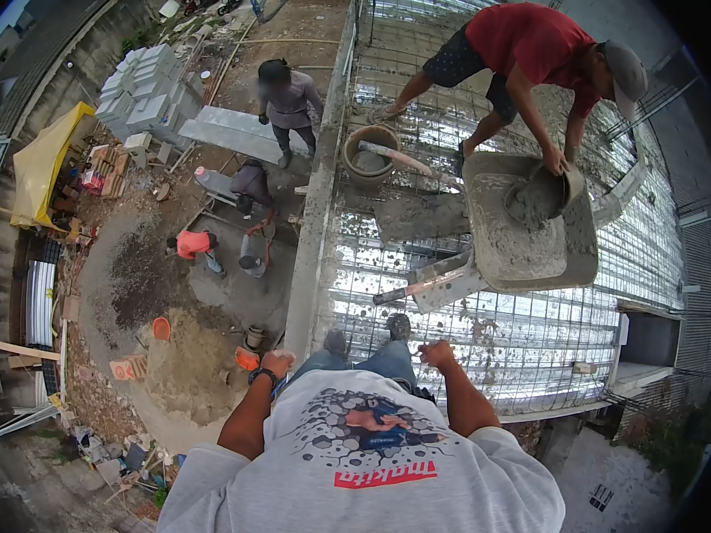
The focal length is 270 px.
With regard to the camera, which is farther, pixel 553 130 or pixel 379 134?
pixel 553 130

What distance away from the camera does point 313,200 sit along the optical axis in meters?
1.847

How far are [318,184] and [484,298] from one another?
1.324m

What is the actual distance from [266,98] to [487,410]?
2.434m

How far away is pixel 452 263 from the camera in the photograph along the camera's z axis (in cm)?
146.5

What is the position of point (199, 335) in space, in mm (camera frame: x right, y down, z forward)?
(-2589, 1151, 3913)

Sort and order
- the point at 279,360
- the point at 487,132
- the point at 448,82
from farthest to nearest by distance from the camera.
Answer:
1. the point at 487,132
2. the point at 448,82
3. the point at 279,360

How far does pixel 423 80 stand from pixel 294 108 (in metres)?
1.169

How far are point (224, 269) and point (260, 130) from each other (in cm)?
234.9

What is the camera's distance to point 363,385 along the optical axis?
45.6 centimetres

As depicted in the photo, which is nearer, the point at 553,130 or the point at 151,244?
the point at 553,130

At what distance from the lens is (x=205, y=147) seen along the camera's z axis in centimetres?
488.8

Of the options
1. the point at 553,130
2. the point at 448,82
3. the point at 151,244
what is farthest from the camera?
the point at 151,244

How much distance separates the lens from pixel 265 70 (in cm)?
147.4

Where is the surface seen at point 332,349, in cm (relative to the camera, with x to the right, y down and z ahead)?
(-11.2, 41.8, 132.9)

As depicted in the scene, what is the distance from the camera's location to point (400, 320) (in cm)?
138.8

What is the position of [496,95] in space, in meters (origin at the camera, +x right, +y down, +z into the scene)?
(0.732, -0.858, 1.046)

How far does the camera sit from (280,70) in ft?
4.859

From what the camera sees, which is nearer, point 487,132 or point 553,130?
point 487,132

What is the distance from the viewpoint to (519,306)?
4.802 ft

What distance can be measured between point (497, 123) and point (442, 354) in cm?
121.1

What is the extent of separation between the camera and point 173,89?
149.40 inches

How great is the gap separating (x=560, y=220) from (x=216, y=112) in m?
4.077
